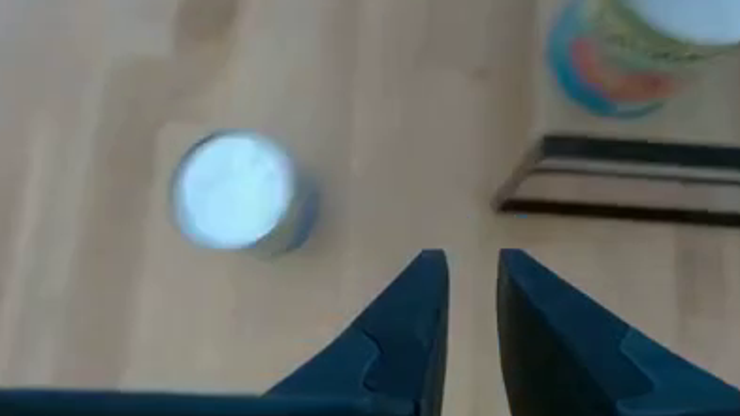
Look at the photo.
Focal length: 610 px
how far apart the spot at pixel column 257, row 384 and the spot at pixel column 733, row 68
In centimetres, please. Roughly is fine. 35 centimetres
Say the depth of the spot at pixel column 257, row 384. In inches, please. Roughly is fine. 17 inches
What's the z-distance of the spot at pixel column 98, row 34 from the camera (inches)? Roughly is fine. 18 inches
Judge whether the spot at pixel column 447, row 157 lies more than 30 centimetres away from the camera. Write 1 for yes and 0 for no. 1
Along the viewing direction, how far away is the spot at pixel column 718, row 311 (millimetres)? 415 millimetres
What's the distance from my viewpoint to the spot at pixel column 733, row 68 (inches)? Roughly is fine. 11 inches
